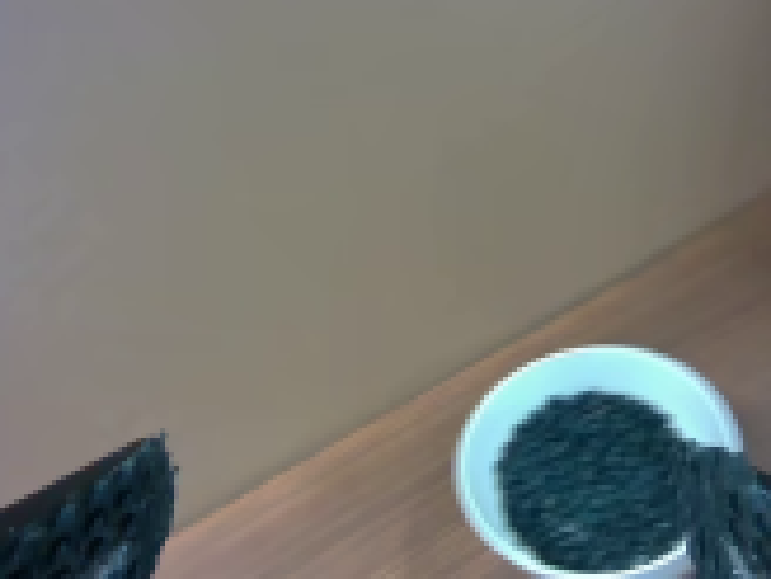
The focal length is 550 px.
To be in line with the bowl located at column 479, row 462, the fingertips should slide 28 millimeters right.
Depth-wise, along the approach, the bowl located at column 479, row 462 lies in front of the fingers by 211 millimeters.
